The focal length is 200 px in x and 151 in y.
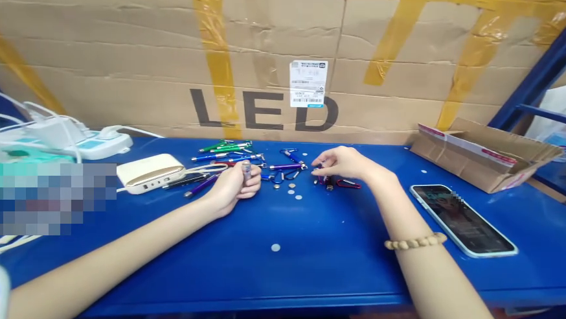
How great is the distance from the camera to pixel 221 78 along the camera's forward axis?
1.361 feet

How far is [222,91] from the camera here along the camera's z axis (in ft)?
1.45

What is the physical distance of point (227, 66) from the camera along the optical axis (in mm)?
390

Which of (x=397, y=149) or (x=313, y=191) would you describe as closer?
(x=313, y=191)

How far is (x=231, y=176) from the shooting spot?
1.025ft

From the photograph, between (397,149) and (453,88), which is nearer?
(453,88)

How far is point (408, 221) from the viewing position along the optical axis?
0.24 meters

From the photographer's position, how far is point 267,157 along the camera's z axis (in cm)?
45.6

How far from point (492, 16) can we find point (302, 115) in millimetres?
424

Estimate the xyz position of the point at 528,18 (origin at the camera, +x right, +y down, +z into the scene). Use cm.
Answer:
(44.1, -33.2, 27.7)

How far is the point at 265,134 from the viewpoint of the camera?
0.52m

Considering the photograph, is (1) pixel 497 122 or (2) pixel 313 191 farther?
(1) pixel 497 122

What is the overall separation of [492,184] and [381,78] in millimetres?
337

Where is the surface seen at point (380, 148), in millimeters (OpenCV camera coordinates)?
(259, -39, 516)

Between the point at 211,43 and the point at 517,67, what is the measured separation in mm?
627

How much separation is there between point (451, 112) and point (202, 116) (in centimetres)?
60.3

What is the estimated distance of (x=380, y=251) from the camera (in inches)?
10.76

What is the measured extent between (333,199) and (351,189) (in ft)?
0.15

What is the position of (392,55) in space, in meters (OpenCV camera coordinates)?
(0.210, -0.265, 0.341)

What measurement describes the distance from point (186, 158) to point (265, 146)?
0.567 feet

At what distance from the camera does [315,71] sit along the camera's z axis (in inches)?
15.00
